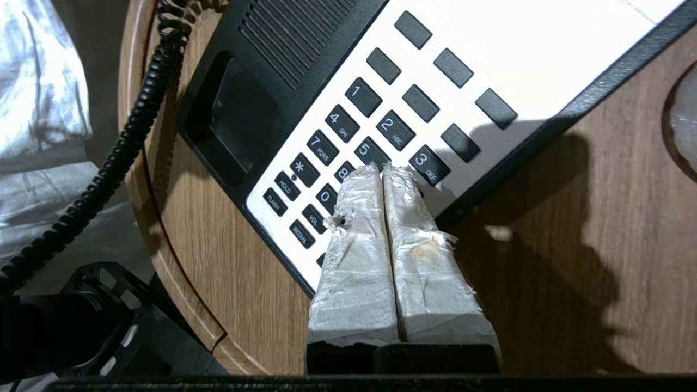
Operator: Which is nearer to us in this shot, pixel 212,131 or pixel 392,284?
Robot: The closer one is pixel 392,284.
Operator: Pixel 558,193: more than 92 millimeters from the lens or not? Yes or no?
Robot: yes
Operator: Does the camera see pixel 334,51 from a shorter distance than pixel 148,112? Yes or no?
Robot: yes
